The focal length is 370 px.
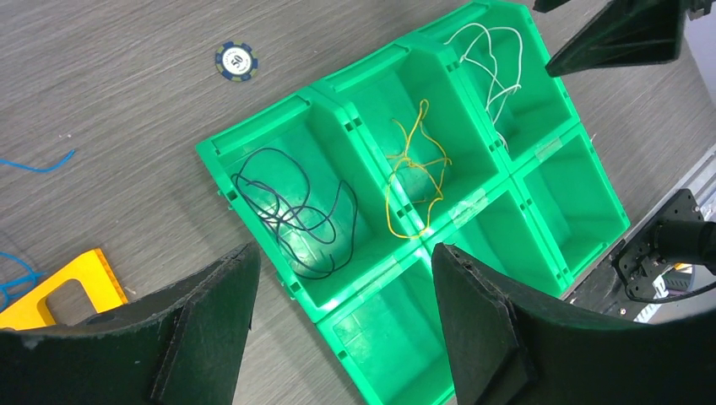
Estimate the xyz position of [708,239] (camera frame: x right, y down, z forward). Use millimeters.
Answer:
(473, 49, 487)

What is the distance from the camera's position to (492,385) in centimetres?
8.9

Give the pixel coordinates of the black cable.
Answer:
(290, 212)

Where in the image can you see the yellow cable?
(410,162)

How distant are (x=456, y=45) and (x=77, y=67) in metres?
0.39

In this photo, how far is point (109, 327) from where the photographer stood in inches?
2.49

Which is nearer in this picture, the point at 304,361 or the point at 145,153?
the point at 145,153

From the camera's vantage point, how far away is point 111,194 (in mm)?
322

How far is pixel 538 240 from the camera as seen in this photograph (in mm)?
378

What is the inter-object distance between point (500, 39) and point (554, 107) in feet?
0.33

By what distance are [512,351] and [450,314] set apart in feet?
0.16

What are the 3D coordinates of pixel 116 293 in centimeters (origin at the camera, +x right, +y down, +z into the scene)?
(-20.5, 7.7, 30.7)

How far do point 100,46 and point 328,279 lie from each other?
0.29 m

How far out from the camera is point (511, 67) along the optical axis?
424 mm

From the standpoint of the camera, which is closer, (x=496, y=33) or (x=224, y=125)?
(x=224, y=125)

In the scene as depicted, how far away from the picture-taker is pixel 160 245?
0.33m

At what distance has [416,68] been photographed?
0.38 m

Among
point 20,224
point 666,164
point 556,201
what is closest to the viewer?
point 20,224

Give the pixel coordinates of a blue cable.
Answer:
(41, 170)

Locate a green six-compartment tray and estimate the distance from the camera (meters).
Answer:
(211, 152), 0.308 meters

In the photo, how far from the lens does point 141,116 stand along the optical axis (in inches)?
13.07

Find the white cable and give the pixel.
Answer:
[494, 68]
